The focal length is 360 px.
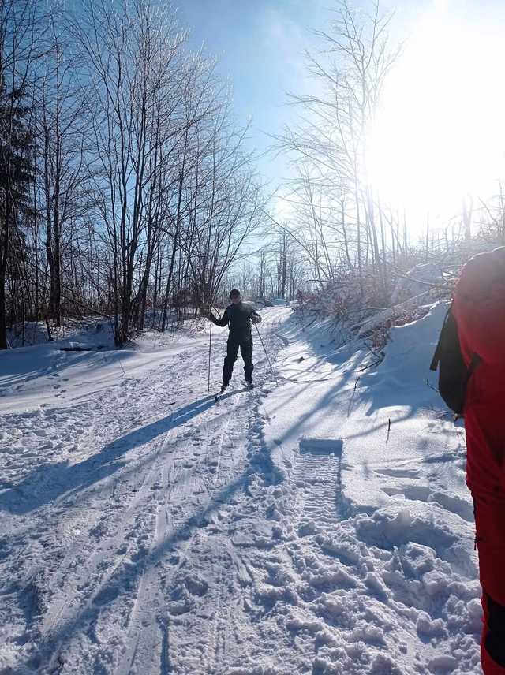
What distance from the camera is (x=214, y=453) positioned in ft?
13.4

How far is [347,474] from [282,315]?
22.7m

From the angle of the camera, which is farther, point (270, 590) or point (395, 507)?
point (395, 507)

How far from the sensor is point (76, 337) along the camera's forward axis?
495 inches

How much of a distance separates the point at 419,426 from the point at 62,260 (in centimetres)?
1476

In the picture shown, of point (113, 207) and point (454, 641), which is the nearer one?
point (454, 641)

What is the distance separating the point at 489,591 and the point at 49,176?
664 inches

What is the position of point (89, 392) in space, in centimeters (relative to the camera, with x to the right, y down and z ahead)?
(-308, 104, 689)

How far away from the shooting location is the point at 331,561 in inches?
91.4

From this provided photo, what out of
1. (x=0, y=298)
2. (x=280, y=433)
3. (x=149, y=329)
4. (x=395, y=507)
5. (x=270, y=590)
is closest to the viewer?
(x=270, y=590)

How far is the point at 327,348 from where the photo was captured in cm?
1083

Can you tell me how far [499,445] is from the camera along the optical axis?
1.30m

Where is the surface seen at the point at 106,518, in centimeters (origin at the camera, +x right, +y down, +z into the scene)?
(-115, 143, 287)

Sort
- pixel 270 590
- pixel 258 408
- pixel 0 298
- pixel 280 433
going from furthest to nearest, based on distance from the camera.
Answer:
pixel 0 298 → pixel 258 408 → pixel 280 433 → pixel 270 590

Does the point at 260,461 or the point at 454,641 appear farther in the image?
the point at 260,461

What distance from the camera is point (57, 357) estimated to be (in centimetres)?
946

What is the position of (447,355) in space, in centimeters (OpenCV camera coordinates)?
(81, 7, 152)

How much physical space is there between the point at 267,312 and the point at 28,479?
26175 mm

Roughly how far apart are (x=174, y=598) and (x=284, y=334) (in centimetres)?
1432

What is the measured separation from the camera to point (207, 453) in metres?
4.08

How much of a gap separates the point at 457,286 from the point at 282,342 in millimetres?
12368

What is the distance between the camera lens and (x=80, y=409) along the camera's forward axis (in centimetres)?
575

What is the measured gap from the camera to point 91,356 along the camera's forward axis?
32.6 ft
